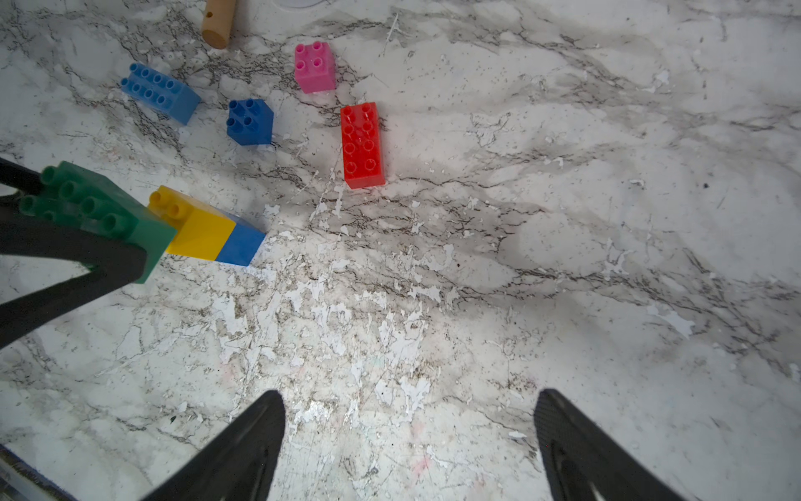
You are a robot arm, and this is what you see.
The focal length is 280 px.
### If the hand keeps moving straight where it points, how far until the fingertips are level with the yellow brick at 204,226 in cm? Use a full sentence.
The approach-axis offset between the TCP and the yellow brick at 204,226 is 10.6 cm.

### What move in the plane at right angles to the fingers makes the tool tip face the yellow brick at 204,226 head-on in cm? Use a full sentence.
Pointing the fingers straight at the yellow brick at 204,226 calls for a shift of 13.1 cm left and 1.8 cm up.

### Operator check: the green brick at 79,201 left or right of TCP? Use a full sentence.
To bring the tool in line with the green brick at 79,201, nudge it left.

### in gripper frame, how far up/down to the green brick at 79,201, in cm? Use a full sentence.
In the end effector's frame, the vertical correction needed to align with the green brick at 79,201 is 4.9 cm up.

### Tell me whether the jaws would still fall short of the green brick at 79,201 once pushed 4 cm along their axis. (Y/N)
Y.

